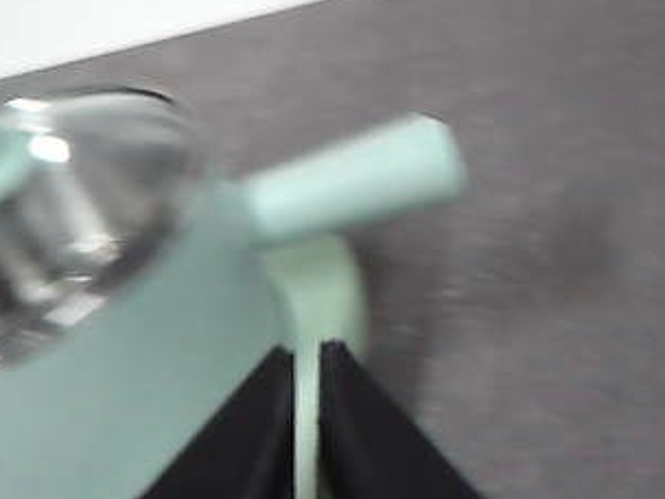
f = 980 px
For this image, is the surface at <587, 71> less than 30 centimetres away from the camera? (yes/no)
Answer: No.
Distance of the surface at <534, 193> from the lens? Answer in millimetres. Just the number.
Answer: 491
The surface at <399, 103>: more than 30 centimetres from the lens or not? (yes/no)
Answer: Yes.
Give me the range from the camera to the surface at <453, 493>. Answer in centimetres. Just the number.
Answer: 8.9
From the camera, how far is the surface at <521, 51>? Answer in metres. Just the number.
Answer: 0.605
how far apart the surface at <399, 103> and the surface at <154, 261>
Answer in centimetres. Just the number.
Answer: 32.5
